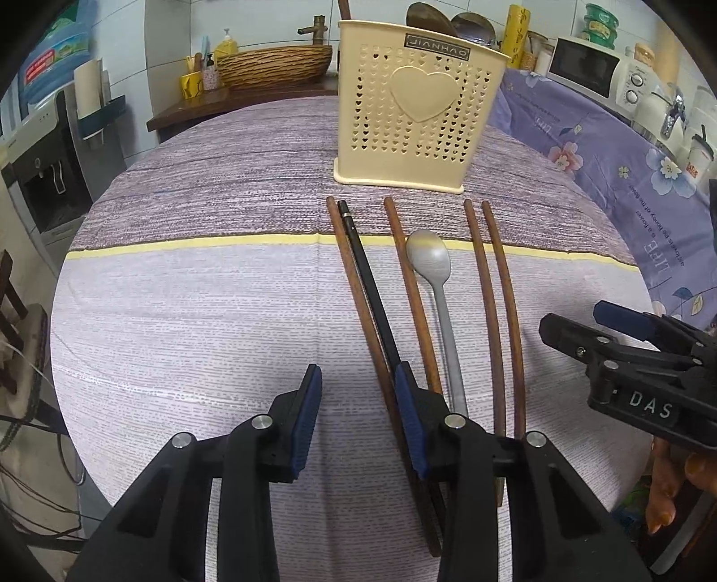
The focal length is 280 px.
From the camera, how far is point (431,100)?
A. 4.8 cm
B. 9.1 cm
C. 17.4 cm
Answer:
C
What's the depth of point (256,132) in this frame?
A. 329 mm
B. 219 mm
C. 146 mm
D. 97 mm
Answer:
A
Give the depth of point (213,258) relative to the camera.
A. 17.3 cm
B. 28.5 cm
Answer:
A
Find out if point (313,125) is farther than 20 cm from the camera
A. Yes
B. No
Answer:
A
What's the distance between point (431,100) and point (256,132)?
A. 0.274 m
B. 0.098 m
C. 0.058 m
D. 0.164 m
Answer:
A
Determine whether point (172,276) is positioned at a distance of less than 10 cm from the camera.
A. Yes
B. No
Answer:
B
